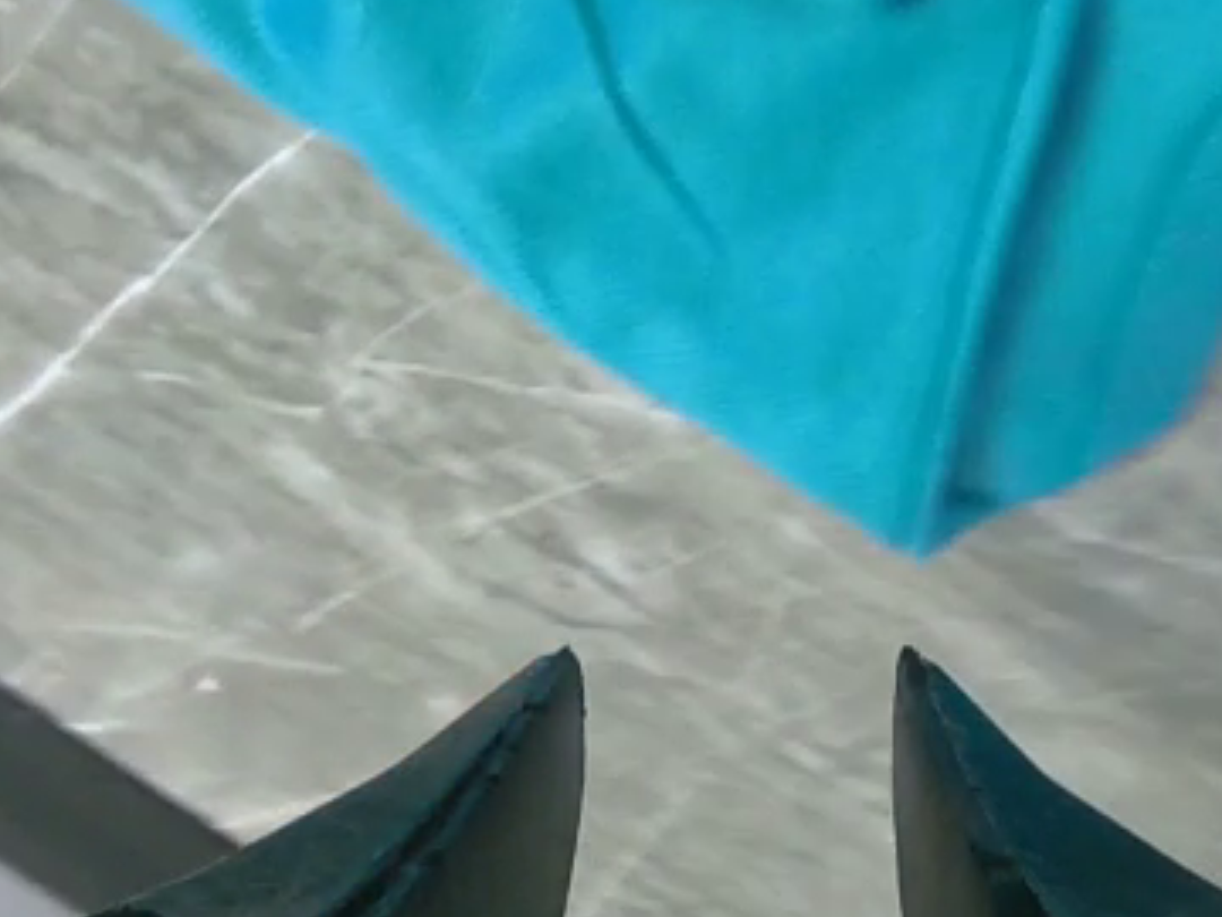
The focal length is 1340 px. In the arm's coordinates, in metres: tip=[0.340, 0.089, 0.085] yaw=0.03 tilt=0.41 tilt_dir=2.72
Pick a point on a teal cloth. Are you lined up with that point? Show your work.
Teal cloth: pixel (884, 73)
Going straight down, the gripper lands at: (888, 416)
Error right in the image: about -0.004 m
Error up in the image: about 0.048 m
Image right, in the arm's axes = (cos(yaw), sin(yaw)) = (cos(0.03), sin(0.03)) = (1.000, 0.030)
Image up, in the arm's axes = (-sin(yaw), cos(yaw)) = (-0.030, 1.000)
Move = error right * image right + error up * image up = -0.004 * (1.000, 0.030) + 0.048 * (-0.030, 1.000) = (-0.005, 0.048) m
Goal = tip + move = (0.340, 0.089) + (-0.005, 0.048) = (0.335, 0.137) m
Length of the move = sqrt((-0.005)^2 + 0.048^2) = 0.048 m
Lined up (within 0.02 m)? 0.048 >= 0.02, so no
